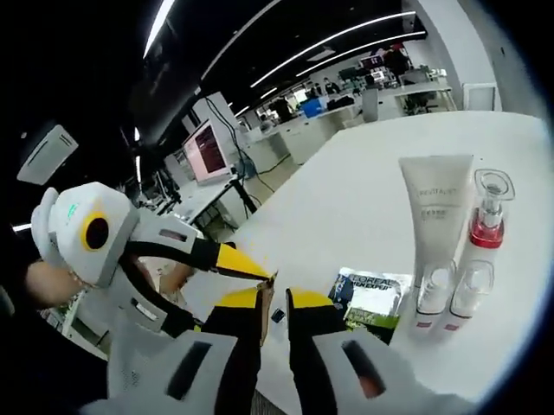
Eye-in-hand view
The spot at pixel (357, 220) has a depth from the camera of 35.6 cm.
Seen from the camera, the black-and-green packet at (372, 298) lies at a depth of 20.2 cm.
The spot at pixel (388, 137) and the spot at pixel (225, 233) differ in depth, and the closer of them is the spot at pixel (388, 137).
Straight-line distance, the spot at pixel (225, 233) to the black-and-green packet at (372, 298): 221.4 cm.
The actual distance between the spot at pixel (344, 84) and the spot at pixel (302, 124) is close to 318.3 cm.
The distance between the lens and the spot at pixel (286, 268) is 35.0 cm.
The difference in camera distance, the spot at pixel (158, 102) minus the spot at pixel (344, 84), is -357.7 cm.
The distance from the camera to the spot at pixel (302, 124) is 255.6 cm.
